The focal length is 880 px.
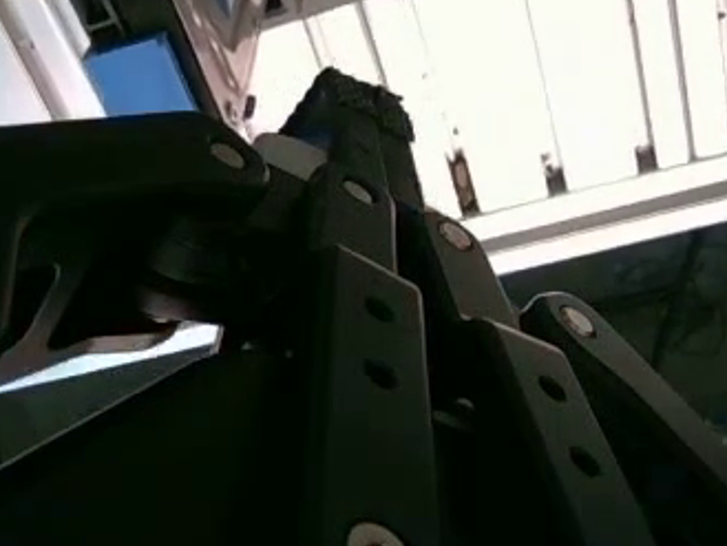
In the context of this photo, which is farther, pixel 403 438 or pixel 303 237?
pixel 303 237

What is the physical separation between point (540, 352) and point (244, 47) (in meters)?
0.155

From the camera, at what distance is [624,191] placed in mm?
403

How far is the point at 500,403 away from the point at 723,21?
0.312m

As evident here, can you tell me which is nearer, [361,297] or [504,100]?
[361,297]

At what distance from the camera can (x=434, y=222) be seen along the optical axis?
136 mm

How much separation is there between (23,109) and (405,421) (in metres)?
0.334

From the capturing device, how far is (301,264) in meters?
0.108

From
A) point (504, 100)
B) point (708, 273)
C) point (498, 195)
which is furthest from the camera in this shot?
point (708, 273)

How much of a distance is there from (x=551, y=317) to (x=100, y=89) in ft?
0.391

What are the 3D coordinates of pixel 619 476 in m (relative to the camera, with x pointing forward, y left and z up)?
(0.093, -0.026, -0.020)

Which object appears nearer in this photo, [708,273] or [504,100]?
[504,100]

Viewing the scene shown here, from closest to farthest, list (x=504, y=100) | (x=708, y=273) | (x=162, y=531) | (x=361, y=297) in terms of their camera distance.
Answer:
(x=162, y=531), (x=361, y=297), (x=504, y=100), (x=708, y=273)

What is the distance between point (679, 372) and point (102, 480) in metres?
1.648

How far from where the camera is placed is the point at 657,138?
38.7cm

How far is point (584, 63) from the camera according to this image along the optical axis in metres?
0.365

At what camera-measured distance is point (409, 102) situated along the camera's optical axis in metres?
0.374

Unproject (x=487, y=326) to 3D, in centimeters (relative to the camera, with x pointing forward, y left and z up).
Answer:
(10.9, -1.5, -0.6)

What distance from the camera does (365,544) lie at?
70 mm

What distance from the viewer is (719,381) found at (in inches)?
64.15

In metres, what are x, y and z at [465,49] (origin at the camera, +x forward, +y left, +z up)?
(0.359, -0.042, 0.092)

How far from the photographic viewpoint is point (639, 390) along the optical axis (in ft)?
0.384
